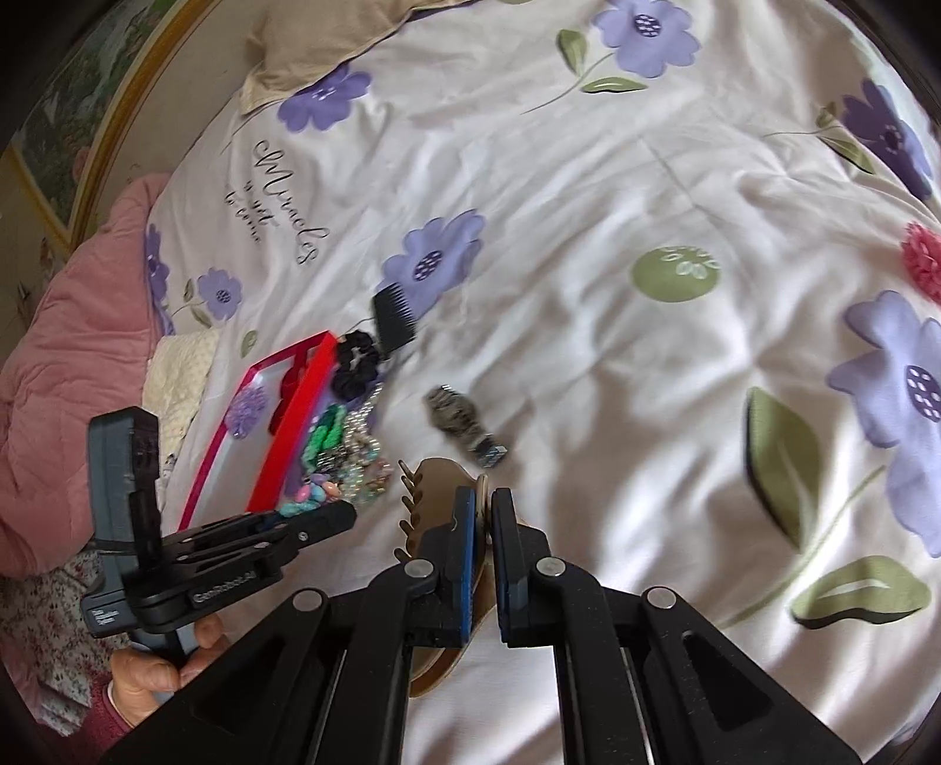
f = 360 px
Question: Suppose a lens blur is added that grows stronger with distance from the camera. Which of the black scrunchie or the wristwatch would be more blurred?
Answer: the black scrunchie

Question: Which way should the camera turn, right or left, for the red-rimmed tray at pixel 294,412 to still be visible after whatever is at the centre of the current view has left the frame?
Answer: left

